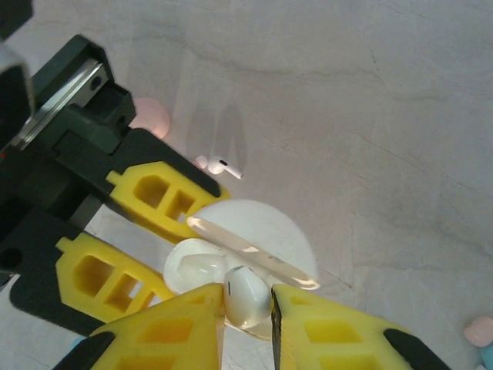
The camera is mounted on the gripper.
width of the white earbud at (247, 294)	0.5 inches
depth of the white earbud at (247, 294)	3.2 inches
